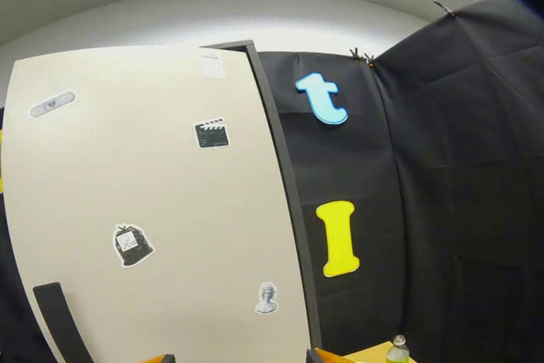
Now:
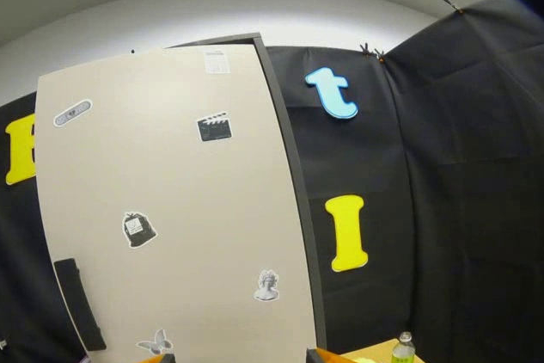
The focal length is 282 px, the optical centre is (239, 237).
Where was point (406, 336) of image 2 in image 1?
[400, 339]
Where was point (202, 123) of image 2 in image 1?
[199, 128]
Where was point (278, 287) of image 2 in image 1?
[277, 299]
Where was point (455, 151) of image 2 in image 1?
[446, 156]
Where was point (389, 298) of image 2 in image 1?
[382, 302]
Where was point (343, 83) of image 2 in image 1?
[333, 89]
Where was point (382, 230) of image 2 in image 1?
[372, 235]
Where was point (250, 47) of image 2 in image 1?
[242, 54]
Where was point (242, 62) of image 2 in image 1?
[235, 66]
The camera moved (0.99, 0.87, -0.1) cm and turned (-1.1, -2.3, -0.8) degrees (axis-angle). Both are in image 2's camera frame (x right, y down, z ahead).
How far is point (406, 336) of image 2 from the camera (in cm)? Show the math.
Same point in image 1: (400, 339)
Lens distortion: too large to triangulate
Estimated depth ≈ 57.5 cm
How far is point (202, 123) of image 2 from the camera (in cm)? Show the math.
Same point in image 1: (199, 128)
Lens distortion: too large to triangulate
Estimated depth ≈ 32.4 cm
